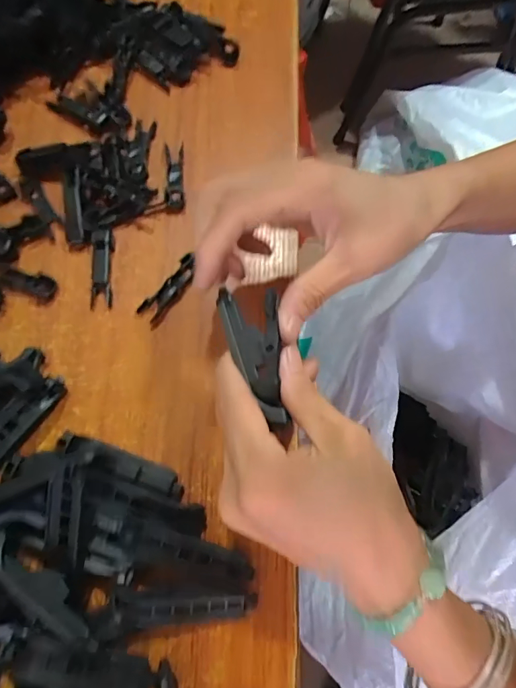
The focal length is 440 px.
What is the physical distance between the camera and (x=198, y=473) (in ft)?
0.862

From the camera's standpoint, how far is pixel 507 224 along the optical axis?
0.306 meters

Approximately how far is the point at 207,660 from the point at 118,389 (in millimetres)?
158

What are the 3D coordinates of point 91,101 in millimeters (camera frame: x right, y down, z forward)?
(-130, -189, 342)

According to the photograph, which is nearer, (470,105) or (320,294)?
(320,294)

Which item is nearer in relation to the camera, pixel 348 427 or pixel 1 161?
pixel 348 427

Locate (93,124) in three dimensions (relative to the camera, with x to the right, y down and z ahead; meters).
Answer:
(-0.128, -0.170, 0.340)

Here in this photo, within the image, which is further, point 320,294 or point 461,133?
point 461,133

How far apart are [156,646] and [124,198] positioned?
0.901 ft

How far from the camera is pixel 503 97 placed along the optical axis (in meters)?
0.846

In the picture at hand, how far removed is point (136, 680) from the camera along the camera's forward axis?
22.0 cm

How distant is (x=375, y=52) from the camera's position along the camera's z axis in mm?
889

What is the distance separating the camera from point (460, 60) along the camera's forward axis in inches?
37.20

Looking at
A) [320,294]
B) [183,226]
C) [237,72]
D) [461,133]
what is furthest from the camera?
[461,133]

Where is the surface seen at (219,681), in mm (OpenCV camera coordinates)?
(-20, 176, 228)

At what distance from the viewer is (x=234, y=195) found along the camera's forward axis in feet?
0.685

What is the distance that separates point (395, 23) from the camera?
2.743 feet

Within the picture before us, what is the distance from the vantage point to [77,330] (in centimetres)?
29.2

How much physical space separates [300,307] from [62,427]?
17.0 cm

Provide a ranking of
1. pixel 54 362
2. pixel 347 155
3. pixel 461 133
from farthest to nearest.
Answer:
pixel 347 155 → pixel 461 133 → pixel 54 362

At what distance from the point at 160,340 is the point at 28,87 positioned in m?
0.247

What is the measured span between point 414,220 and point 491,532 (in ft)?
0.932

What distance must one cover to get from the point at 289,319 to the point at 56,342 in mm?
169
